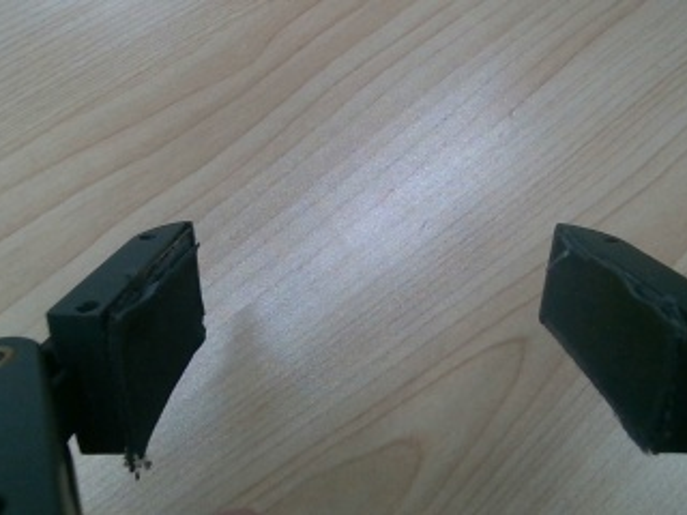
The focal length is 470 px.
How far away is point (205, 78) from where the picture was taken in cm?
15.5

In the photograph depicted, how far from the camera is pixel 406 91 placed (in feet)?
0.507

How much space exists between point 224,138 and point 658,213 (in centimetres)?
13.8

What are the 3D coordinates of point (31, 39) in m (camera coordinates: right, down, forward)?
(-0.107, -0.075, 0.158)

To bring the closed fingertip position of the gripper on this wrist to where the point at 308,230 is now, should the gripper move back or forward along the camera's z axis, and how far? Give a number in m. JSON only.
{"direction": "forward", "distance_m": 0.028}

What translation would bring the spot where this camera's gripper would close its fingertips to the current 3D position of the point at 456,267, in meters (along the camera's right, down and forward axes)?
(0.023, 0.001, 0.026)

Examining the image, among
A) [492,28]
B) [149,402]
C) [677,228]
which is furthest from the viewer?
[492,28]

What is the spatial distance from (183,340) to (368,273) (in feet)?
0.194

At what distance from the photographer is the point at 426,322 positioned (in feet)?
0.434

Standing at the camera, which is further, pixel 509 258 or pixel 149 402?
pixel 509 258

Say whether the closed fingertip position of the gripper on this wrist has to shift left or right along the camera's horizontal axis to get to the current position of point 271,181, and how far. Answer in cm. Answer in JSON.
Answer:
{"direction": "left", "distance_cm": 3.2}

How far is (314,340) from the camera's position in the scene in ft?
0.427

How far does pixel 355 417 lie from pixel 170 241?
0.223 ft

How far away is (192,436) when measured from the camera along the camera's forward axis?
0.122m

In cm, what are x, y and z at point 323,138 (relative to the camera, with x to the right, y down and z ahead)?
(-0.7, -3.8, 14.9)

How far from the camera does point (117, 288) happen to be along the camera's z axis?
2.92 inches

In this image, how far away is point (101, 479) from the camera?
119 mm

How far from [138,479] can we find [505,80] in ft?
0.534

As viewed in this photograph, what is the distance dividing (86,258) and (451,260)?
10.7 cm

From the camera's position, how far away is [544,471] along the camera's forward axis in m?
0.121

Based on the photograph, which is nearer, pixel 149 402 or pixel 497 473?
pixel 149 402

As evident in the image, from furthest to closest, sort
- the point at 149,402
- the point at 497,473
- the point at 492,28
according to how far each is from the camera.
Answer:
the point at 492,28 > the point at 497,473 > the point at 149,402

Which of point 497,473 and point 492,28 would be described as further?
point 492,28

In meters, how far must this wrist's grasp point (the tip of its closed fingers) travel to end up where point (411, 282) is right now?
0.027

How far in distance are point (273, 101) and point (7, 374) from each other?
11.4 centimetres

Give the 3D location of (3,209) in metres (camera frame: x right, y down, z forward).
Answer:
(-0.103, -0.015, 0.140)

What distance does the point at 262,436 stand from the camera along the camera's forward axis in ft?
0.403
